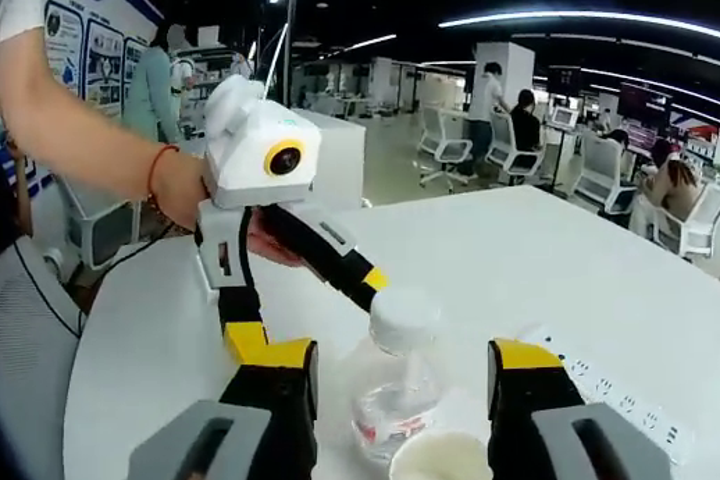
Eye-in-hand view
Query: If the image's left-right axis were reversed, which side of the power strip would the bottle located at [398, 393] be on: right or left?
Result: right
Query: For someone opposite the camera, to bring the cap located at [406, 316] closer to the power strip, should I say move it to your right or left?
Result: left
